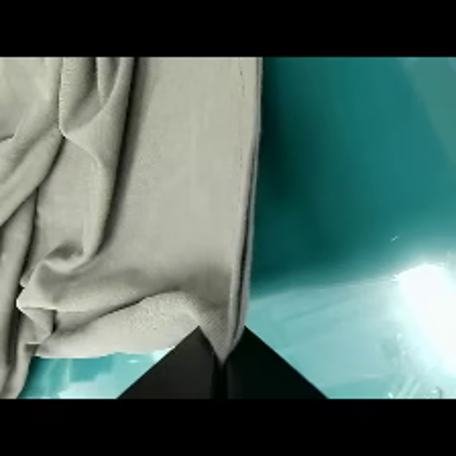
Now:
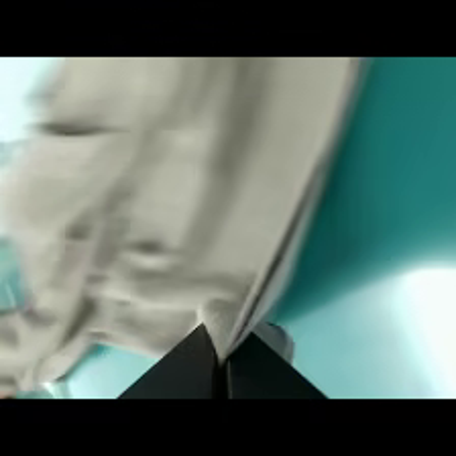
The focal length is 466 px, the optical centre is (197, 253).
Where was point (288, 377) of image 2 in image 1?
on the gripper
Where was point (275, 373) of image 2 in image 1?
on the gripper
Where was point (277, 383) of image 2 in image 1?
on the gripper
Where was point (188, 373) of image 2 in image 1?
on the gripper
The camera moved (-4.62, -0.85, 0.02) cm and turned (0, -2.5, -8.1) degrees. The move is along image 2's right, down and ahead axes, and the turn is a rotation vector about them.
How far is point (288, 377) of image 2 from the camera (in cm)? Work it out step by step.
Same point in image 1: it moves with the camera, so can't triangulate
Depth by eye ≈ 11.4 cm
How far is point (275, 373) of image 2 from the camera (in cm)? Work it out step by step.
Same point in image 1: it moves with the camera, so can't triangulate
Depth by eye ≈ 11.6 cm
